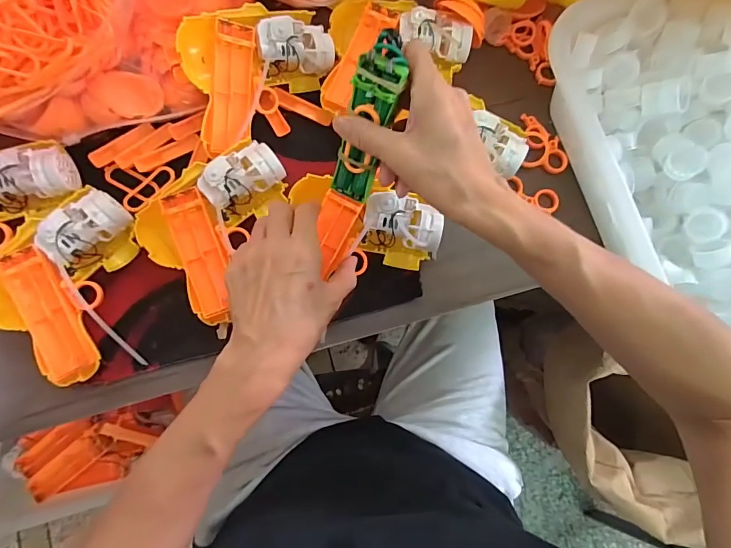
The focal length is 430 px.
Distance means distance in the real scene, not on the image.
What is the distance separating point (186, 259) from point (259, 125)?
145 mm

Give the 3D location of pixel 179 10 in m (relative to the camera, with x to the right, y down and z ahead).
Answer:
(-0.165, -0.234, 0.377)

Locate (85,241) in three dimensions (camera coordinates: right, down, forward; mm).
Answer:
(-235, -27, 356)

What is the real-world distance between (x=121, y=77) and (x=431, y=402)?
466mm

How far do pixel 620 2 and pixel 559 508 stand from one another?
1083 millimetres

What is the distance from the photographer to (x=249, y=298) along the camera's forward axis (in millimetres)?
300

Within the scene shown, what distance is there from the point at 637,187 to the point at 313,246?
318mm

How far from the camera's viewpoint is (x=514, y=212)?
0.872 ft

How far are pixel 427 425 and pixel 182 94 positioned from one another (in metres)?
0.44

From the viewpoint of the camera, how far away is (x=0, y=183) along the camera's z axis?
0.35 metres

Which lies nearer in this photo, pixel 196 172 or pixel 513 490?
pixel 196 172

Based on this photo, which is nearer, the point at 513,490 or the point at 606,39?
the point at 606,39

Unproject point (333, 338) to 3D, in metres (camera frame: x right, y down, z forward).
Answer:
(-0.029, 0.059, 0.391)

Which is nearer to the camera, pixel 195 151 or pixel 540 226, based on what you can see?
pixel 540 226

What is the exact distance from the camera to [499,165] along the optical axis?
15.21 inches

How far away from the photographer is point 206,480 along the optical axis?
288 millimetres

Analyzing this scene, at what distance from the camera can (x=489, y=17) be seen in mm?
418

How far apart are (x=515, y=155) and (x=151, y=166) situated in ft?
1.10

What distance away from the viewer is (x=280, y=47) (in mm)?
384

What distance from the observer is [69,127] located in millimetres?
379

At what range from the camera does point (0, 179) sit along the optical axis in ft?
1.15

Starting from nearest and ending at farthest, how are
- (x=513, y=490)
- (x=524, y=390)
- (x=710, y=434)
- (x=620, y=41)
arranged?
1. (x=710, y=434)
2. (x=620, y=41)
3. (x=513, y=490)
4. (x=524, y=390)

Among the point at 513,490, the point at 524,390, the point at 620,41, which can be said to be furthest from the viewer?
the point at 524,390
